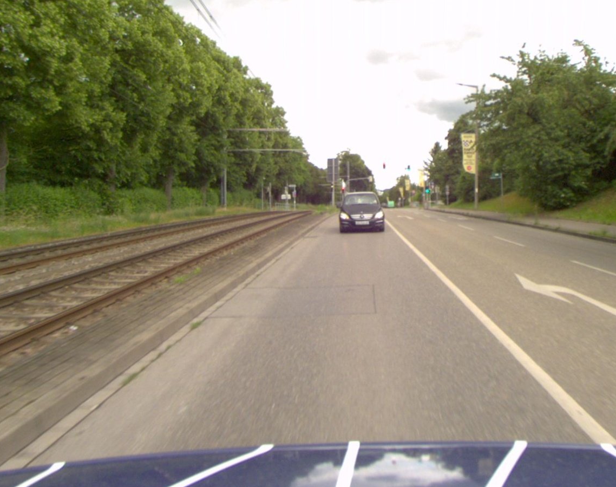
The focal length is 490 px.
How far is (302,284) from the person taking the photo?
30.3ft

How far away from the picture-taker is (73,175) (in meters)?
25.9

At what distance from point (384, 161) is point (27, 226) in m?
51.6

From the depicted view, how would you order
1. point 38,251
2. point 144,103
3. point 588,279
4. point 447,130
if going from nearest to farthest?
point 588,279 < point 38,251 < point 144,103 < point 447,130

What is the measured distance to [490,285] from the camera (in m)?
8.02

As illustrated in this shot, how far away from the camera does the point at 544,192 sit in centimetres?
2573

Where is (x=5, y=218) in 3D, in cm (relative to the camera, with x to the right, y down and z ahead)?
(-1152, -111, 2035)

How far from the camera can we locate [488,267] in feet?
32.2

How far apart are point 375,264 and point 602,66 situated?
23.2 metres

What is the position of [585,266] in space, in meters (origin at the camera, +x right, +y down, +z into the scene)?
(5.94, 0.48, 10.01)

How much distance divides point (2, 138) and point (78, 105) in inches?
113

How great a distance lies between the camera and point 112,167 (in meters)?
27.3

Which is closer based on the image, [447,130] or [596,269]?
[596,269]

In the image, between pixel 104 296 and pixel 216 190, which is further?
pixel 216 190

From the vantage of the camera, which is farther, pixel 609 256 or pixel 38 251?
pixel 38 251

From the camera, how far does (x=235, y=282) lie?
9059 millimetres

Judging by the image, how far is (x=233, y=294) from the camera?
27.8 feet

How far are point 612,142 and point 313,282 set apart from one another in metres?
20.2

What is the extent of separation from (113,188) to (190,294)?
22.4 metres

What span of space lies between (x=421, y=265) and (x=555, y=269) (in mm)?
2659

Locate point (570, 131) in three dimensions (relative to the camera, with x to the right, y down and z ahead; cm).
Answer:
(1447, -609, 2519)

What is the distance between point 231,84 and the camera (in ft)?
135

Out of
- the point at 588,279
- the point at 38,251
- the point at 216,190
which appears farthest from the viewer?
the point at 216,190
